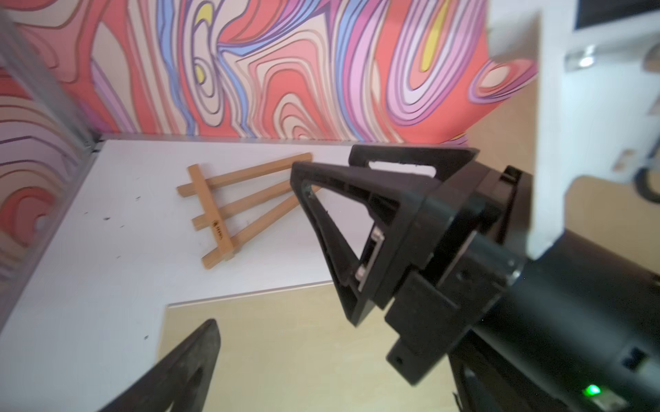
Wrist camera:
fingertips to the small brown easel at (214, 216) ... 0.359 meters.
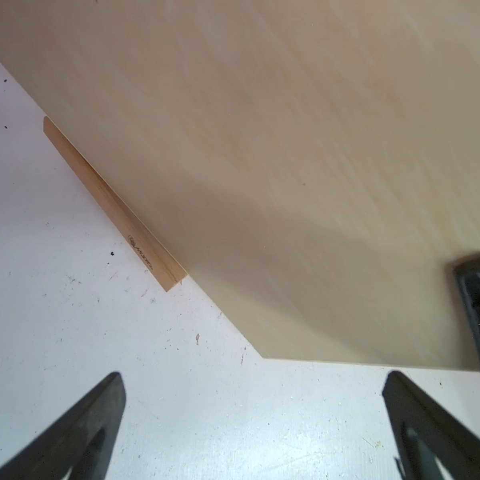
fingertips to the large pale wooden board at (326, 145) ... 0.092 meters.
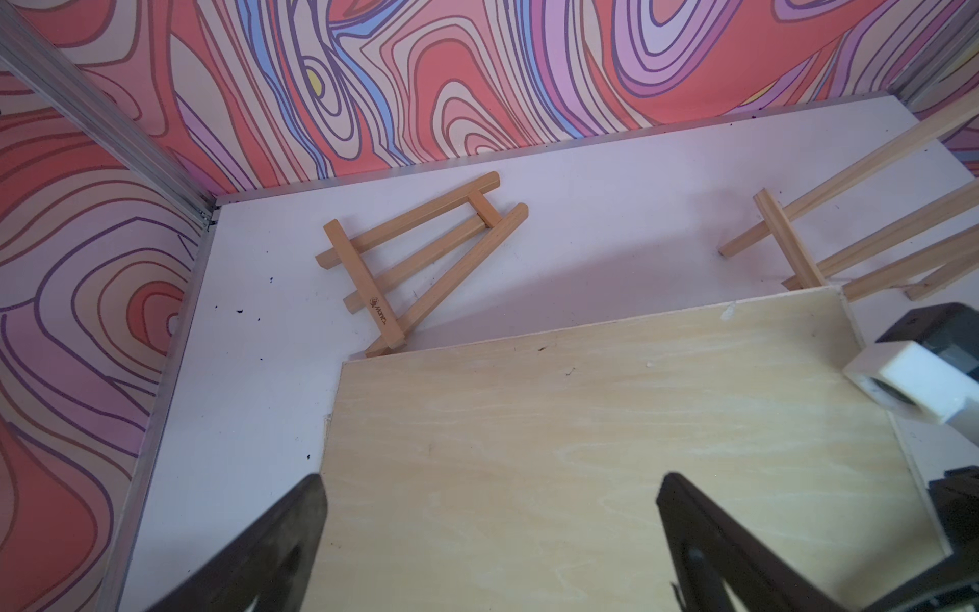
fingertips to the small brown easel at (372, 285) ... 0.353 meters.
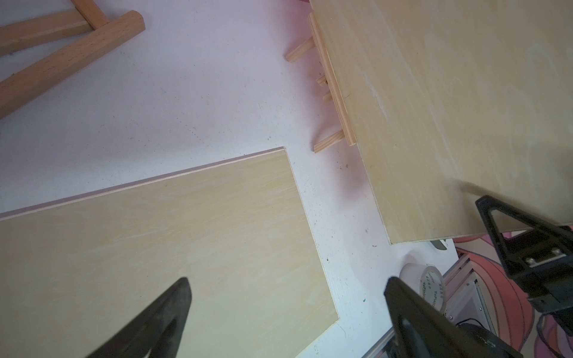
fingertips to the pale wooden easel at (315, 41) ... 0.398 meters.
